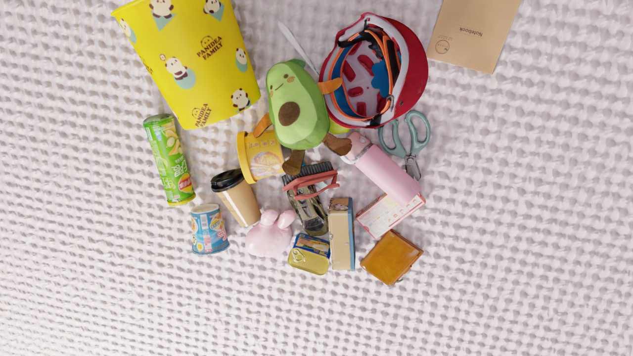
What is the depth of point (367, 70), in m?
0.846
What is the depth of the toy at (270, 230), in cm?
112.6
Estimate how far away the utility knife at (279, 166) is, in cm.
108.3
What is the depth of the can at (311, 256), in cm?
113.5
